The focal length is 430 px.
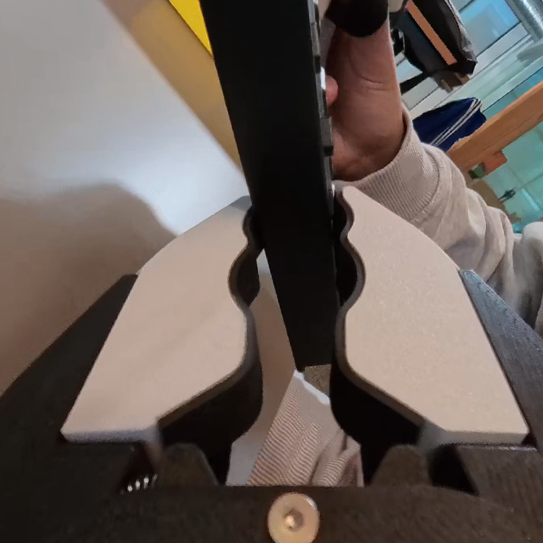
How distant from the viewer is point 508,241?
1.197 ft

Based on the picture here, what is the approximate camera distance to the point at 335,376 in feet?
0.255

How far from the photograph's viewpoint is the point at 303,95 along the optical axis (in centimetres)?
8.8

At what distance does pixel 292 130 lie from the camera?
94 mm

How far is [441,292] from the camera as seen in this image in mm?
88

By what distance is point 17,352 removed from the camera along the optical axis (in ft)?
0.478

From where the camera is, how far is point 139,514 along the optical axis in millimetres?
55

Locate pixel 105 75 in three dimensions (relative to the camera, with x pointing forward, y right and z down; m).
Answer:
(0.276, -0.106, -0.130)

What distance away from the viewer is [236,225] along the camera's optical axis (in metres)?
0.111

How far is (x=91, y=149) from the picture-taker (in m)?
0.226
